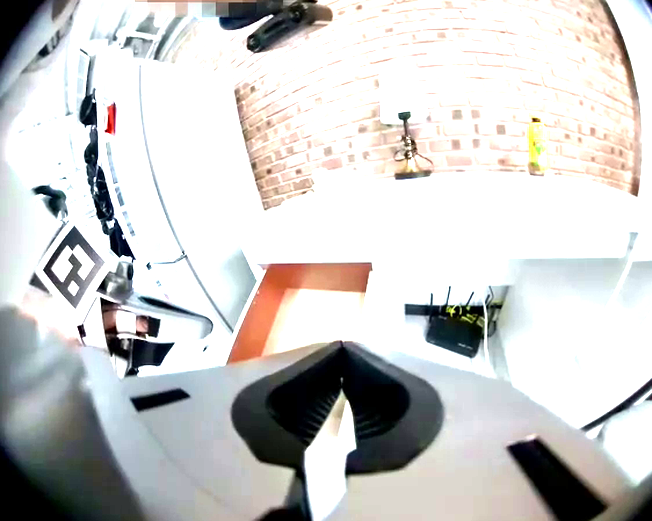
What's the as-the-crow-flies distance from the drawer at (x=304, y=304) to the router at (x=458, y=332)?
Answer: About 73.6 cm apart.
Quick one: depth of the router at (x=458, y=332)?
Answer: Approximately 65.1 cm.
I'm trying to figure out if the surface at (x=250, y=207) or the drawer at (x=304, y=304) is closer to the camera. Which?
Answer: The drawer at (x=304, y=304), by the look of it.
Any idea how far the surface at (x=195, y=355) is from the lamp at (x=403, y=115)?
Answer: About 186.9 cm apart.
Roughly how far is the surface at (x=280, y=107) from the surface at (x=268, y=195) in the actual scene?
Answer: It comes to 46.7 cm.
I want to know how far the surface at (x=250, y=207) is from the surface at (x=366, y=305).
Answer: Straight line: 80.4 cm.
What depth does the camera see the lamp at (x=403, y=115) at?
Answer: 42.1 cm or so.
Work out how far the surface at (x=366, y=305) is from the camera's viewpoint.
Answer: About 27.8 cm from the camera.
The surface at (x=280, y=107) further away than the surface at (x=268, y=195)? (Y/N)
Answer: N
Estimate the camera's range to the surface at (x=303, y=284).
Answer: Its depth is about 46.5 cm.
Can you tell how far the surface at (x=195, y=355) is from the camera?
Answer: Somewhere near 111.0 cm.
